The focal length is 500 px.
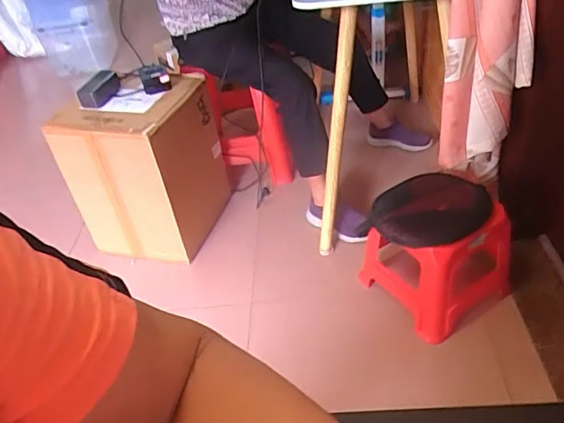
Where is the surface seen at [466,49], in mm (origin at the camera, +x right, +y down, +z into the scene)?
(421, -370, 1127)

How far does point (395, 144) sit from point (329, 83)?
0.455m

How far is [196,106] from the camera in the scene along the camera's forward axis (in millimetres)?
1560

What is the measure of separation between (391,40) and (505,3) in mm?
1316

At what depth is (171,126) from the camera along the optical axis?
1480mm

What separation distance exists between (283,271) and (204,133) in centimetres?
53.1

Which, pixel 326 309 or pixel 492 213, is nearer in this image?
pixel 492 213

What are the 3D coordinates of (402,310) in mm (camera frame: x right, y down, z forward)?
(378, 312, 1560)

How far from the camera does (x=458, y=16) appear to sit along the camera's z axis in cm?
110.8

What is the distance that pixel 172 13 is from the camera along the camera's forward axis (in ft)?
5.280

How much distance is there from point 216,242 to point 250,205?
19.3 cm

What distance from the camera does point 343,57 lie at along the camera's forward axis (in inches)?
53.16

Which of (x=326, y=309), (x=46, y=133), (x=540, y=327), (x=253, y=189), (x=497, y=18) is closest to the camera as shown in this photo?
(x=497, y=18)

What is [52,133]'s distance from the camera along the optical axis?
1465 mm

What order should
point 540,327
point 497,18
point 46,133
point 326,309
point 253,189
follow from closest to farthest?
point 497,18 → point 540,327 → point 46,133 → point 326,309 → point 253,189

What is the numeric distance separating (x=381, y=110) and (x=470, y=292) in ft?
3.184

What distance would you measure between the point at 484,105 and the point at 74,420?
112.7 centimetres

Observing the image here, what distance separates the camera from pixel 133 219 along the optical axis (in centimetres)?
159.1

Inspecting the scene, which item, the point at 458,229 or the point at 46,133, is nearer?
the point at 458,229

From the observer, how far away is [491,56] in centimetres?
112.0

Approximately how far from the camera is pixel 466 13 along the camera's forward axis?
3.599 ft

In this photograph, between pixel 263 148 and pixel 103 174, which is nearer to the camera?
pixel 103 174

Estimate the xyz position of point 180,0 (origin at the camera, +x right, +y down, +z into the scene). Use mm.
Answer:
(-310, -648, 1569)
